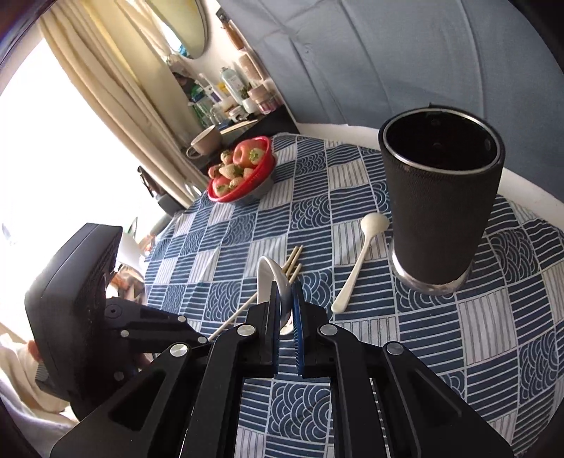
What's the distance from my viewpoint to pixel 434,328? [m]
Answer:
0.169 metres
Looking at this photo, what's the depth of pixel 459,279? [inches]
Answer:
6.9 inches
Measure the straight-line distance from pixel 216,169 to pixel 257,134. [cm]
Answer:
27.8 centimetres
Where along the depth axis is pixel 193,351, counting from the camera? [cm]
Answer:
6.7 centimetres
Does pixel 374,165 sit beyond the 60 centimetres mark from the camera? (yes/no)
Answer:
No
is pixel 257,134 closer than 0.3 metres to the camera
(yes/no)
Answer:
No
